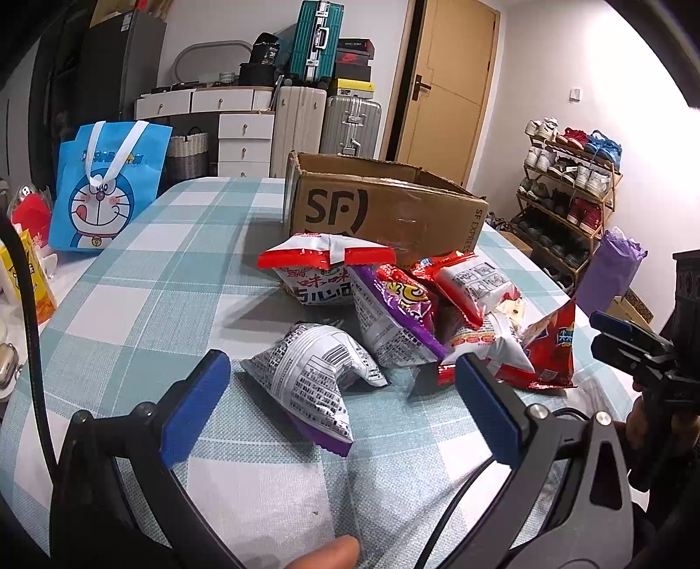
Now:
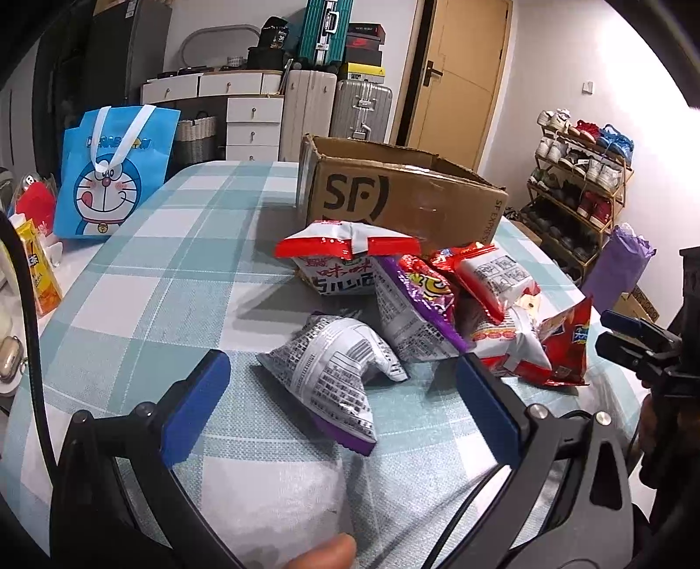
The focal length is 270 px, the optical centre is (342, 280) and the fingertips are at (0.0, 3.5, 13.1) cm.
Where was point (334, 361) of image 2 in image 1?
[311, 364]
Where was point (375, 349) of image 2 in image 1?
[352, 355]
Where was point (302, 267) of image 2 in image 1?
[284, 277]
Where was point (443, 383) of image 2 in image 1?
[424, 389]
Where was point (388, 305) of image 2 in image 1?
[366, 312]
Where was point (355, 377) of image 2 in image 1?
[331, 379]
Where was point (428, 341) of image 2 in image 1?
[406, 346]
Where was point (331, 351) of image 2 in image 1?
[308, 355]
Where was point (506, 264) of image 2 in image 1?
[485, 271]
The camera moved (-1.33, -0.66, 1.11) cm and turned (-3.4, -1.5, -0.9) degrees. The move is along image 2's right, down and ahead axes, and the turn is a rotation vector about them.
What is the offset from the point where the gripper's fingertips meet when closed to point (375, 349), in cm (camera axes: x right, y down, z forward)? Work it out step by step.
Match in image 1: (352, 355)
Lens distortion: small
Without the rotation = (352, 355) rotated by (3.4, 1.5, 0.9) degrees = (358, 338)
Parallax in x = 358 − 375 = -17 px
Pixels from centre = 358 − 342 = 16 px
Depth = (focal length × move right − pixels from centre × move ahead) / parallax = (270 × (-1.33) − 16 × 1.11) / (-17) = (-359.1 − 17.76) / (-17) = -376.86 / (-17) = 22.2 cm
Right of the camera ≈ 2.8 cm
Down from the camera ≈ 5.9 cm
From the fingertips = (right, down, depth) − fingertips = (2.8, 5.9, 22.2) − (0.0, 3.5, 13.1) = (2.8, 2.4, 9.1) cm
Between the fingers? no
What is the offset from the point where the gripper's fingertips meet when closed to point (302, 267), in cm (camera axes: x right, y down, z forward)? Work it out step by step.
Match in image 1: (284, 277)
Lens distortion: too large to triangulate
Depth by eye ≈ 25.2 cm
Right of the camera = (x − centre x) × depth / focal length = (302 − 342) × 25.2 / 270 = -3.7 cm
Down from the camera = (y − centre y) × depth / focal length = (267 − 280) × 25.2 / 270 = -1.2 cm
From the fingertips = (right, down, depth) − fingertips = (-3.7, -1.2, 25.2) − (0.0, 3.5, 13.1) = (-3.7, -4.7, 12.1) cm
Between the fingers? no
